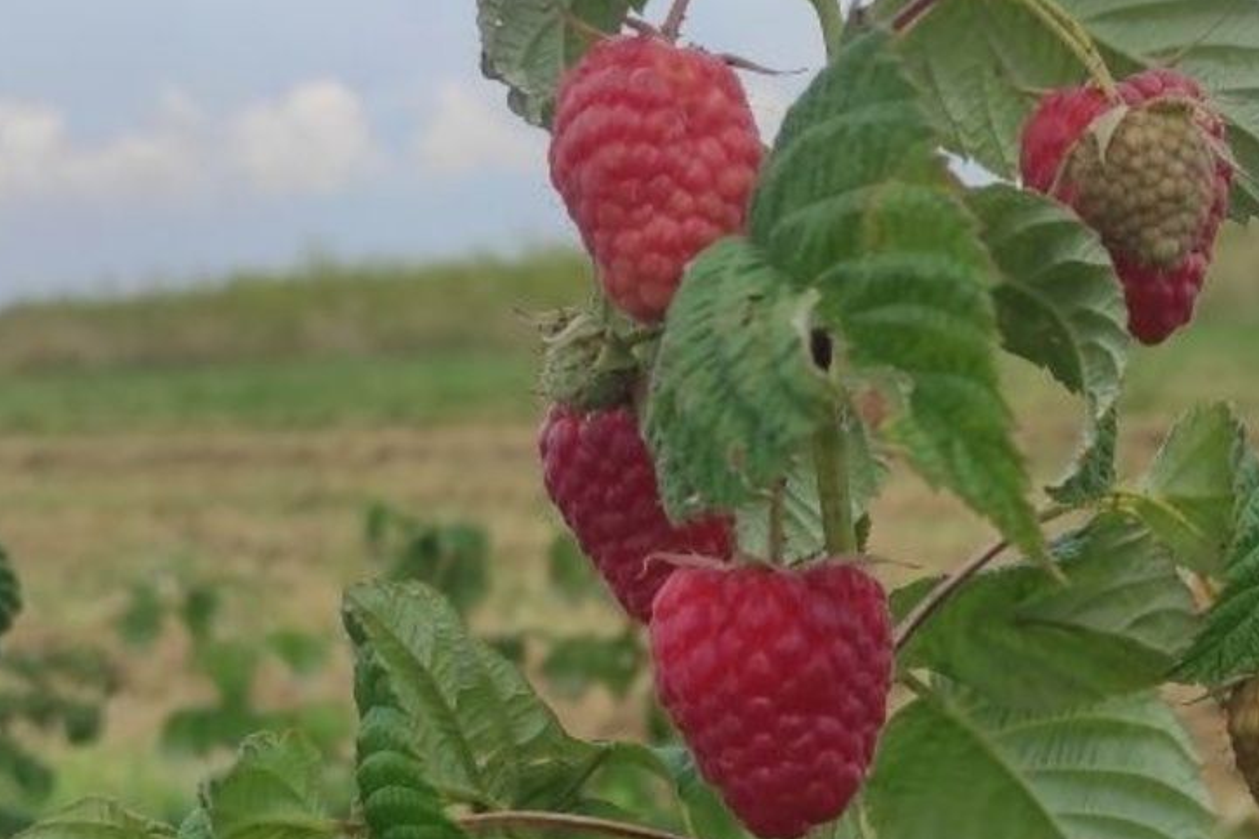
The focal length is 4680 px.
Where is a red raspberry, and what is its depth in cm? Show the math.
Position in the image: (777, 687)
Edges: (744, 565), (811, 831)
Size in pixels = √((811 - 744)² + (831 - 565)²) = 274 px
Real size ≈ 2.7 cm
Depth = focal length · real size / size in pixels = 4680 · 2.7 / 274 = 46.1 cm
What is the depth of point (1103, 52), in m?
0.517
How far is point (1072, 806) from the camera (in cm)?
49.0
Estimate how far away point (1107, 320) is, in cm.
47.4
